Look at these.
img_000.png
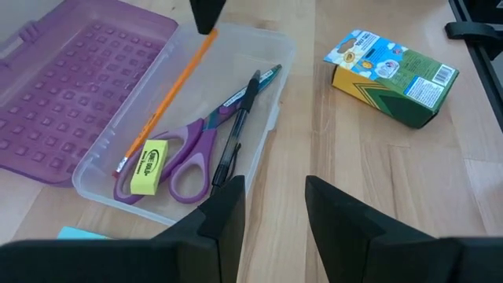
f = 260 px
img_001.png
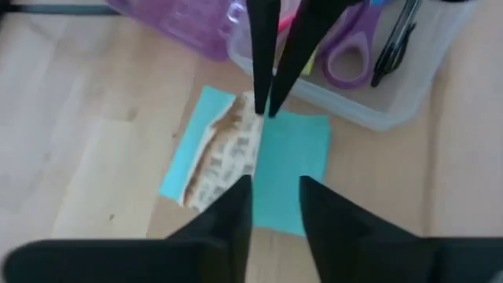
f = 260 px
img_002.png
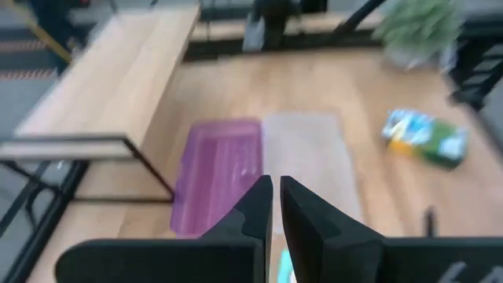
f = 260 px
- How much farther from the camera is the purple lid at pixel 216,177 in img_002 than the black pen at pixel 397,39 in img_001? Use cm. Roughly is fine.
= 25
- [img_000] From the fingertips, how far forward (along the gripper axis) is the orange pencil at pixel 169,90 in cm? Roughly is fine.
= 18
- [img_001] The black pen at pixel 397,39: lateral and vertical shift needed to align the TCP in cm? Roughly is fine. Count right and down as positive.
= [9, -6]
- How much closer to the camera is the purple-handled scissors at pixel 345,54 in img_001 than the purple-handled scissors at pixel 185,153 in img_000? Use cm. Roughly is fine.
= 3
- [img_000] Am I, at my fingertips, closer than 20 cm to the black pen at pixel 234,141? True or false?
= true
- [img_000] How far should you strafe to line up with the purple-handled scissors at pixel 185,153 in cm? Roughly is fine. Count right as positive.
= -7
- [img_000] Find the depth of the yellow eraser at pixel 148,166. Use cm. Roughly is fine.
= 21
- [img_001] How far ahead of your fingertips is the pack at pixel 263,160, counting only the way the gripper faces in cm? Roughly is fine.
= 7
